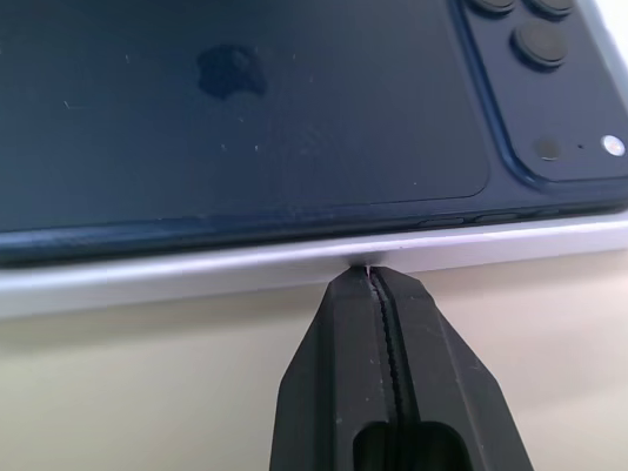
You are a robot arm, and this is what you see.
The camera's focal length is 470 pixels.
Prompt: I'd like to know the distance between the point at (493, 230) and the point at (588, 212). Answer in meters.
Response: 0.030 meters

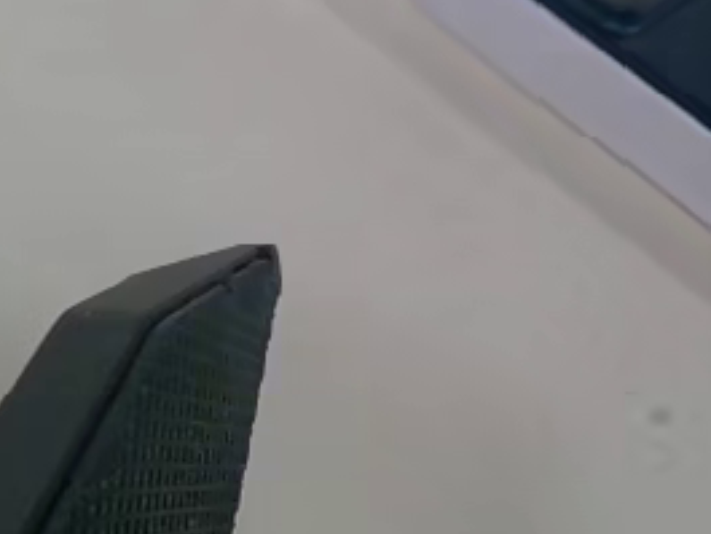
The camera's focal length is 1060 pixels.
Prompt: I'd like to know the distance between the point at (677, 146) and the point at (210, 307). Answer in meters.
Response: 0.166 meters

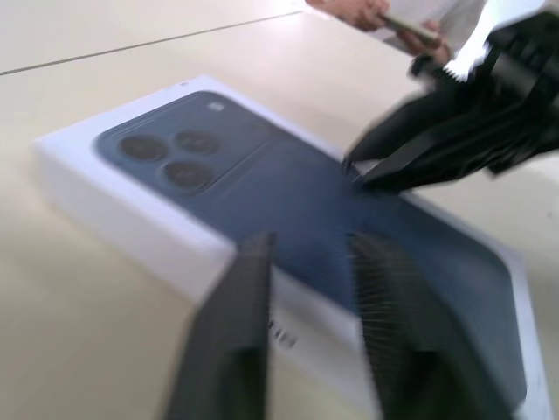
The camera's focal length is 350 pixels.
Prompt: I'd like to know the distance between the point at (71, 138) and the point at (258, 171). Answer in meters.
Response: 0.066 meters

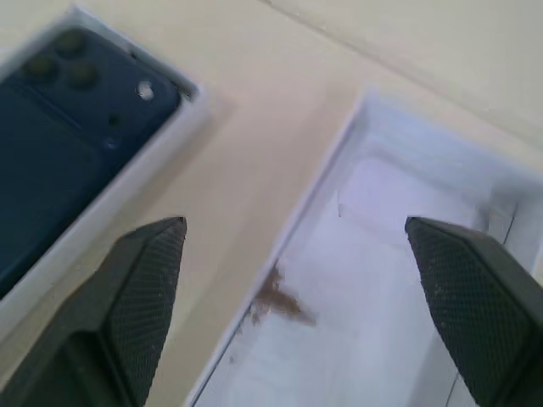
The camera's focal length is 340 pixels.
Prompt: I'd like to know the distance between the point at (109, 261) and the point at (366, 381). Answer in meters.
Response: 0.128 meters

